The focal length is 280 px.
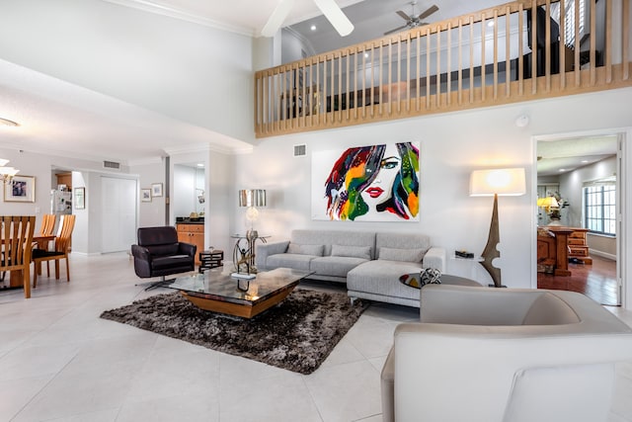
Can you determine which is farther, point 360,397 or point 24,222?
point 24,222

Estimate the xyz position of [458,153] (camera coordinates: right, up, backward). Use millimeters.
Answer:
(2002, 803, -3988)

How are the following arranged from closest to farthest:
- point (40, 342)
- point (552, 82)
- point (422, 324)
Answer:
1. point (422, 324)
2. point (40, 342)
3. point (552, 82)

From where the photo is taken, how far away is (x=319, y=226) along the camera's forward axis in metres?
4.93

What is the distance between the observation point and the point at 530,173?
11.8ft

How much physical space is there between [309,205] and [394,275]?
2346mm

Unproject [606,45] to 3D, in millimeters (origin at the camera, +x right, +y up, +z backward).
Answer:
(3242, 1839, -3170)

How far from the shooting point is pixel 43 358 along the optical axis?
2.11 meters

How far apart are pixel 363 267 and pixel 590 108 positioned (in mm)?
3244

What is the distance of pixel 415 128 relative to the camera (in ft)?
13.9

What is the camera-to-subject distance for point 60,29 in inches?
110

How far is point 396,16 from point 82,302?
7.39 m

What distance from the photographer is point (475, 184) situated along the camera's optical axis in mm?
3475

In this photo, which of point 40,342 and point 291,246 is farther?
point 291,246

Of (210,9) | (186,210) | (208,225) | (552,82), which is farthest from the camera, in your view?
(186,210)

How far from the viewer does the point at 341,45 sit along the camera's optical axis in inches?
279

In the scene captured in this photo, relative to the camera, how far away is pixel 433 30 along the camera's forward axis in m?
3.98

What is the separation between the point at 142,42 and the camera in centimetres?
352

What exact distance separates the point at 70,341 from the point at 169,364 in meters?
1.06

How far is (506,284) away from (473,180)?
56.6 inches

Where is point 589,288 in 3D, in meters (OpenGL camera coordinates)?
(3.85, -1.08, -4.00)

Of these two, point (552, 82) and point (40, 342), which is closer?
point (40, 342)

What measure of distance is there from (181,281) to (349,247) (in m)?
2.33
